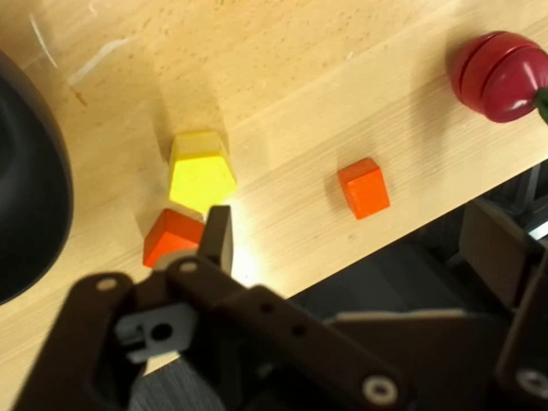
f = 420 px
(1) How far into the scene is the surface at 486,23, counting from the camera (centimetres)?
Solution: 28.2
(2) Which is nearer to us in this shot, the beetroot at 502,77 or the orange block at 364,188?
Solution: beetroot
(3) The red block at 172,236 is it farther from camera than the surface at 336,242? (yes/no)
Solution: no
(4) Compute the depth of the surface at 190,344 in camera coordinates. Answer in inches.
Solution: 4.3
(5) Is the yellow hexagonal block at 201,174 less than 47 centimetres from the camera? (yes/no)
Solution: yes
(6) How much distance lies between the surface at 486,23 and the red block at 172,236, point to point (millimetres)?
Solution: 260
